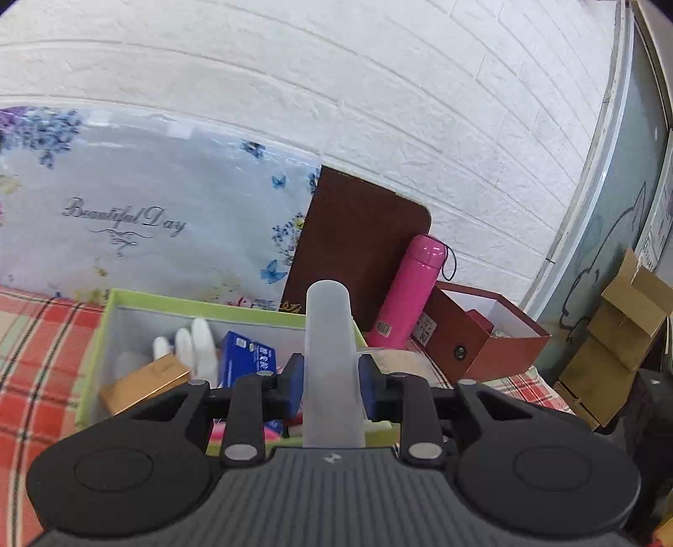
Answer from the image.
(1) I'd like the distance from the camera to the frosted translucent plastic case near (328, 358). Measure in centimeters.
Solution: 14 centimetres
(2) I'd like the distance from the camera to the green box near (126, 301). Measure in centimeters.
Solution: 27 centimetres
(3) I'd like the distance from the camera to the spot at (279, 221). Measure in centimeters.
Solution: 40 centimetres
(4) I'd like the distance from the camera to the spot at (560, 144). Measure in centimeters.
Solution: 54 centimetres
(5) I'd like the distance from the camera to the blue pack near (248, 362). Measure in centimeters.
Solution: 29 centimetres
